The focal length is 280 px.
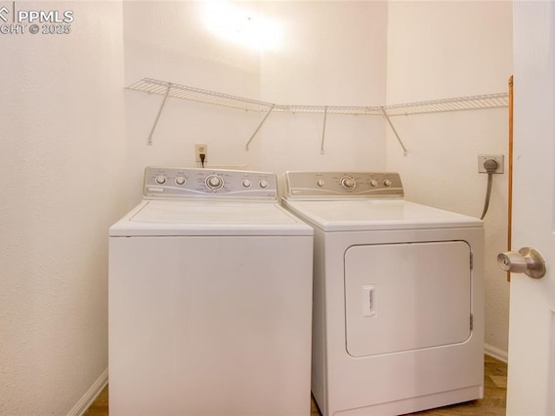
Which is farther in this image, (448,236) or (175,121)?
(175,121)

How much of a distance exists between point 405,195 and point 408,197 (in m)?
0.03

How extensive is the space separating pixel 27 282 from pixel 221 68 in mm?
1637

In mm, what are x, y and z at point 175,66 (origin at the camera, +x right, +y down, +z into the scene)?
(-655, -901, 1760)

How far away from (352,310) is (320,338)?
0.18m

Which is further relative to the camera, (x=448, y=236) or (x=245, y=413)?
(x=448, y=236)

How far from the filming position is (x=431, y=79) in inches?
75.6

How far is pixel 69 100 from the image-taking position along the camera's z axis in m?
1.10

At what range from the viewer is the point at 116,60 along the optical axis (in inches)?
59.6

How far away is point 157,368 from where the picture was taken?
0.93 meters

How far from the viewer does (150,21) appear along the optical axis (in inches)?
65.7

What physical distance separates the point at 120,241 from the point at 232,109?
136 cm

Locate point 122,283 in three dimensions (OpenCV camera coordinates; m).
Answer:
(-0.51, 0.25, 0.89)

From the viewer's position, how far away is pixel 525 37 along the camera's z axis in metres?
0.57

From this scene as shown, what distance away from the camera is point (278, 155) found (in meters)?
2.08

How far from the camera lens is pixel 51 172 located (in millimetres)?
1001

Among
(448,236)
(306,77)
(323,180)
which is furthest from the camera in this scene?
(306,77)

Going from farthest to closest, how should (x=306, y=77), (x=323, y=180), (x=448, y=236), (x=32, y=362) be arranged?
1. (x=306, y=77)
2. (x=323, y=180)
3. (x=448, y=236)
4. (x=32, y=362)

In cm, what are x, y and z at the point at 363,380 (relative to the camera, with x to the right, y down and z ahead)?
(34, 68, 112)

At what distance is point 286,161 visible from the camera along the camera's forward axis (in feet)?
6.86

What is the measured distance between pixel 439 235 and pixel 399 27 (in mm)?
1729

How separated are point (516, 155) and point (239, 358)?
0.97 m

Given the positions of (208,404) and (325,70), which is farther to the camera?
(325,70)
